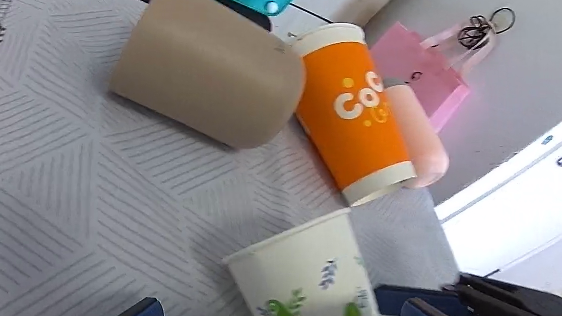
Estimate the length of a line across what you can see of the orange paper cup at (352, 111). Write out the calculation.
True size ~ 6.9 cm
Edges: (304, 129), (386, 99)
Size in pixels = sqrt((386 - 304)**2 + (129 - 99)**2) = 87 px
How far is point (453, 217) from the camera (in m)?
0.943
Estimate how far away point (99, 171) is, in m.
0.179
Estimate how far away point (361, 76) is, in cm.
27.2
